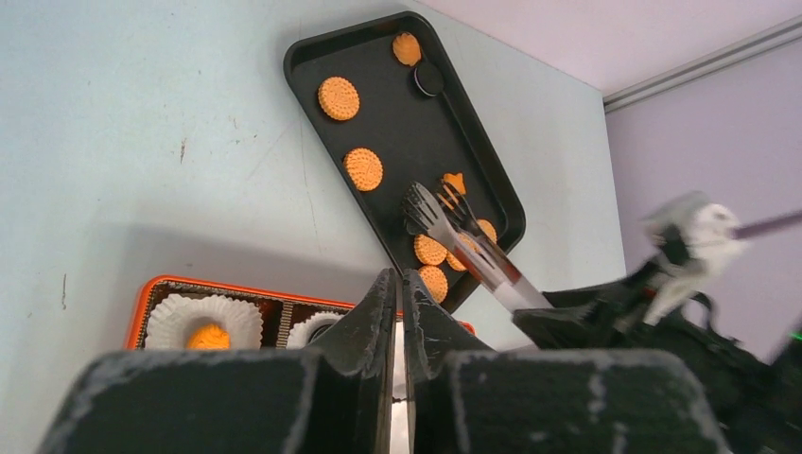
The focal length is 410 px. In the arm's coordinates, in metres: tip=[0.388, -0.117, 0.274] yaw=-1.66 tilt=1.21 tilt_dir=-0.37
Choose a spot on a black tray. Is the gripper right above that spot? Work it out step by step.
Black tray: pixel (425, 134)
Going straight down, the gripper lands at: (234, 304)
Error right in the picture: about 0.222 m
Error up in the picture: about 0.225 m
Picture right, in the arm's axes = (cos(yaw), sin(yaw)) = (cos(-1.66), sin(-1.66)) = (-0.089, -0.996)
Picture up, in the arm's axes = (-sin(yaw), cos(yaw)) = (0.996, -0.089)
Move = error right * picture right + error up * picture up = 0.222 * (-0.089, -0.996) + 0.225 * (0.996, -0.089) = (0.204, -0.241) m
Goal = tip + move = (0.388, -0.117) + (0.204, -0.241) = (0.592, -0.358) m
Length of the move = sqrt(0.204^2 + (-0.241)^2) = 0.316 m
Lined up (within 0.02 m)? 0.316 >= 0.02, so no
